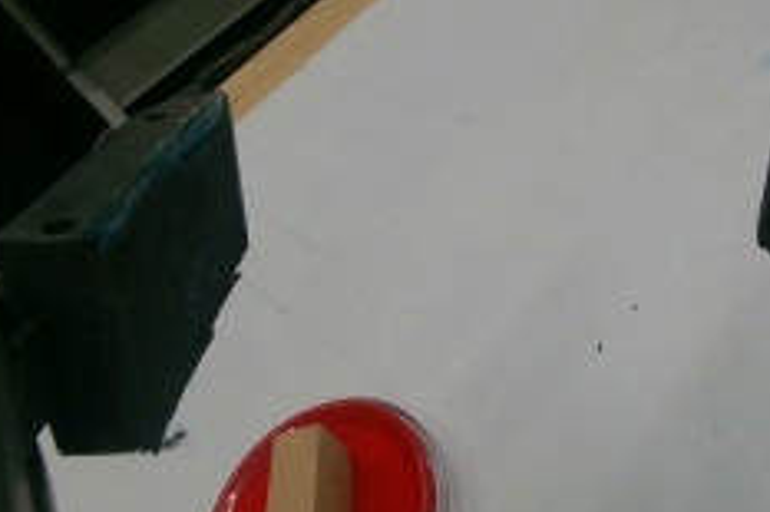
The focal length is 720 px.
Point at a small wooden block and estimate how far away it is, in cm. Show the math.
Location: (308, 497)
Opposite edges: (266, 500), (351, 500)
Apparent size = 351 - 266 = 85 px
Physical size ≈ 2.4 cm
Depth = focal length · physical size / apparent size = 720 · 2.4 / 85 = 20.3 cm
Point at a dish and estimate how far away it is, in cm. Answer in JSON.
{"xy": [404, 487], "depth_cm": 20.7}
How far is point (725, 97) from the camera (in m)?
0.284
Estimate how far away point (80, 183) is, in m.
0.079
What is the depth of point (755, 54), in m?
0.295
